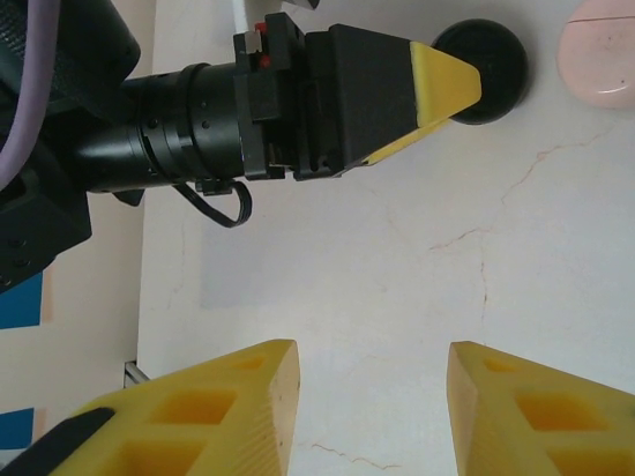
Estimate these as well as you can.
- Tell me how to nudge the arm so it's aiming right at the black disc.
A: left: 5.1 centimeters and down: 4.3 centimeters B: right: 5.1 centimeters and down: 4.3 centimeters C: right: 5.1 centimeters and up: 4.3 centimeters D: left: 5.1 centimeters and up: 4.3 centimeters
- C
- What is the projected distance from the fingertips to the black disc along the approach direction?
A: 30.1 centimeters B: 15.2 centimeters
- B
